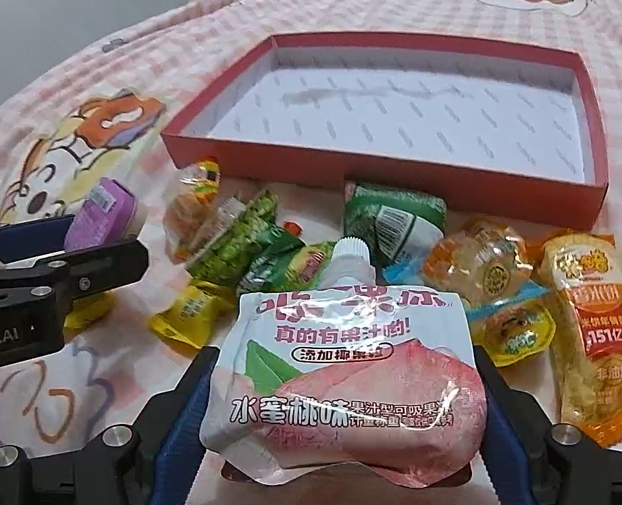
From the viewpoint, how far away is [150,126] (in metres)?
0.339

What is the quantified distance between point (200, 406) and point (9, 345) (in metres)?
0.062

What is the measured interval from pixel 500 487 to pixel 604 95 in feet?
1.089

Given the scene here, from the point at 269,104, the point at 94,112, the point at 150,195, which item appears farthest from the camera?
the point at 94,112

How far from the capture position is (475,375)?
0.094m

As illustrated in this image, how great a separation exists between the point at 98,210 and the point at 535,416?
182 millimetres

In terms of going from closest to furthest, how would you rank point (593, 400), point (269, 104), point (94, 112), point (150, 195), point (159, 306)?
point (593, 400) → point (159, 306) → point (150, 195) → point (269, 104) → point (94, 112)

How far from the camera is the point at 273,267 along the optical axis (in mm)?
189

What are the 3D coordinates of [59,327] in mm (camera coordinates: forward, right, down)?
(109, -77, 23)

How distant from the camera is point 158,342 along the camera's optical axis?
0.625 ft

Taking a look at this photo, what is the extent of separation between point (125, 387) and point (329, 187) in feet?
0.512

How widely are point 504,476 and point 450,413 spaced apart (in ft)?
0.067

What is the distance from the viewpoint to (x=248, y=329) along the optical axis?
0.114 meters

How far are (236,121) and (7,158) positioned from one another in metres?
0.327

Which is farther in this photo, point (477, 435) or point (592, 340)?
point (592, 340)

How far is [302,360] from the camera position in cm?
10.3

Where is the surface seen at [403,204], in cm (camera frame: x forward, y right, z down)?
(19.5, 4.4, -2.3)

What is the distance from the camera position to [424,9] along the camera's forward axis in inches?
19.23

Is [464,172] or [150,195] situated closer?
[464,172]

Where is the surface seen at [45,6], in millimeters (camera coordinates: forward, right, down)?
(1223, -1116, -989)

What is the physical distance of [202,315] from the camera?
192mm

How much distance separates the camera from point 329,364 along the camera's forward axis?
102 mm
